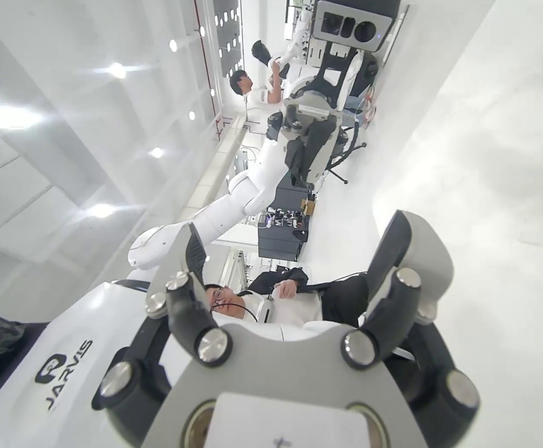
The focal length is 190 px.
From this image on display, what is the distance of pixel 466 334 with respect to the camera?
0.237m

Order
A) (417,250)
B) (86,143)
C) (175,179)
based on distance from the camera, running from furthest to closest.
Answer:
1. (175,179)
2. (86,143)
3. (417,250)

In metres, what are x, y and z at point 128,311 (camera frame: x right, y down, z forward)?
(-0.252, 0.153, 0.381)

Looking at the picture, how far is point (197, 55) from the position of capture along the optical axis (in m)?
4.572

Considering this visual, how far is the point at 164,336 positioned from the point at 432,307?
98 mm

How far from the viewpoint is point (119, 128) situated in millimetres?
3473

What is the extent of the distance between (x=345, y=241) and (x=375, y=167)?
1.020 metres

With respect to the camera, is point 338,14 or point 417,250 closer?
point 417,250

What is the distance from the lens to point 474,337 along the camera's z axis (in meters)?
0.226

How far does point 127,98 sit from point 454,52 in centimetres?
454.8

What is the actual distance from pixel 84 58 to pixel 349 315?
15.066ft

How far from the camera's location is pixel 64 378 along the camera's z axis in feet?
1.004

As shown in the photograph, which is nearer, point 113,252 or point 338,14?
point 338,14

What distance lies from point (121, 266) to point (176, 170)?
7.602 ft

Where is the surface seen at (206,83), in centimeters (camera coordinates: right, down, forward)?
(-170.5, -378.0, 504.0)

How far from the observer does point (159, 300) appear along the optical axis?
0.271ft

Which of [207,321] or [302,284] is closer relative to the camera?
[207,321]

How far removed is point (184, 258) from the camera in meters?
0.098

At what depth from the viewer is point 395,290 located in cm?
6.5

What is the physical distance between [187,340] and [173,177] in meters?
5.346

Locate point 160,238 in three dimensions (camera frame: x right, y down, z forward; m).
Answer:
(-0.262, 0.031, 0.489)

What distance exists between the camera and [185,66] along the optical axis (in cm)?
432.5

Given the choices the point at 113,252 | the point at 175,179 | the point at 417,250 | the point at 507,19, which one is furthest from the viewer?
the point at 175,179
